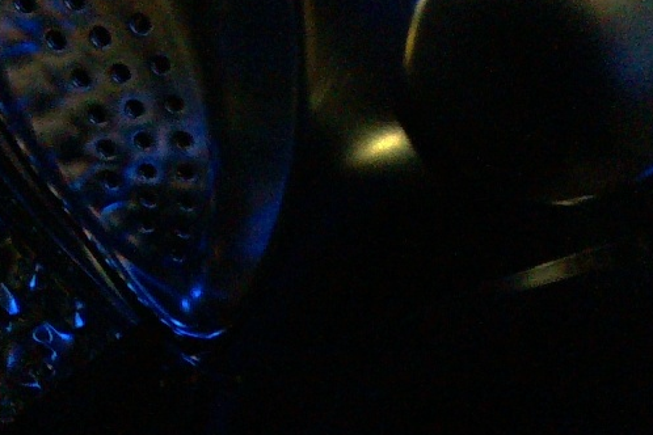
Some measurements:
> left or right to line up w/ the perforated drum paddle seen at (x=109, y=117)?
left
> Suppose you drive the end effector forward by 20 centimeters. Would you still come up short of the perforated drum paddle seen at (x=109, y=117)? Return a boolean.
false
